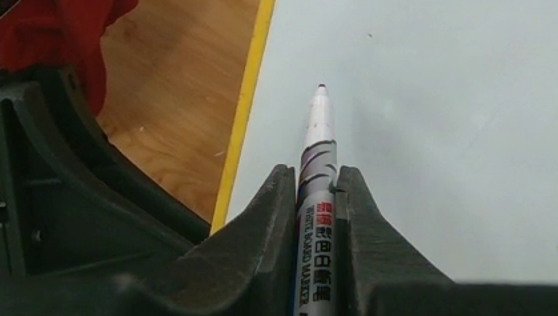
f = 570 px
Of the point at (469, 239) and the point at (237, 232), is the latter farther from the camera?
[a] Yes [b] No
b
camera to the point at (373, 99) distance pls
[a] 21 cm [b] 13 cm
a
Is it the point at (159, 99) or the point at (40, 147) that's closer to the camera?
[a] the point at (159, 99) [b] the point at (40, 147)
b
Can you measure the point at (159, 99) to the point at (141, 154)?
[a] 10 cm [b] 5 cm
b
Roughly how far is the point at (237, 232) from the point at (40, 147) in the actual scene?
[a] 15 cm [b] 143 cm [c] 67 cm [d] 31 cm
a
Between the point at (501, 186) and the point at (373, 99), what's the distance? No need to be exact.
6 cm
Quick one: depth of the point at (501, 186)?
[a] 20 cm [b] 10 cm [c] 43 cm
a
